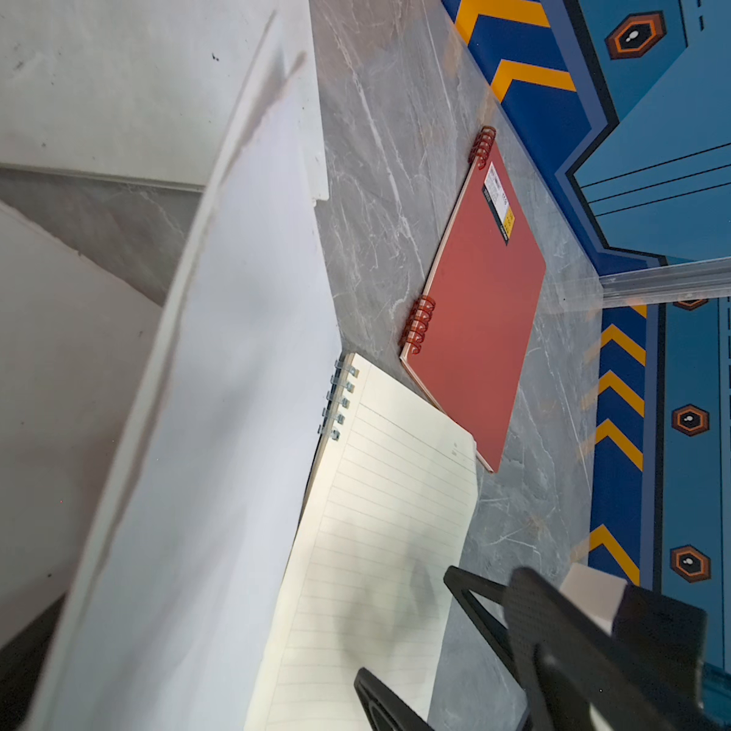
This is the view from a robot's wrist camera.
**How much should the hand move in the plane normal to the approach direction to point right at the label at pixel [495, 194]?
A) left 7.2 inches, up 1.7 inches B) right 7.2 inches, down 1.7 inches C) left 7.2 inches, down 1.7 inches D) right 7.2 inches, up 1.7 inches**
D

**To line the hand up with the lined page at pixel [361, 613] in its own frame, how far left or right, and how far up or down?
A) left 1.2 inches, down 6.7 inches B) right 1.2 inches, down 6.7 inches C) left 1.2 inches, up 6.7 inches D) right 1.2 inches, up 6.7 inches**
B

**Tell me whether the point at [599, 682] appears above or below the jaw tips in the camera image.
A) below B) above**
A

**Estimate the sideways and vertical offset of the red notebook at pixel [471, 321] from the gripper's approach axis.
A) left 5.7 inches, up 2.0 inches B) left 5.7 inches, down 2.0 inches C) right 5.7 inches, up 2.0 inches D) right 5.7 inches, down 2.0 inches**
D

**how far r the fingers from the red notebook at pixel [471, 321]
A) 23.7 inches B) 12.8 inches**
B

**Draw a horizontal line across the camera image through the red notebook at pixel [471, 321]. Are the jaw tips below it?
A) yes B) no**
A

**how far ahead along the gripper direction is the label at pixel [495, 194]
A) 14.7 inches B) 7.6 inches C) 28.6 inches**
A

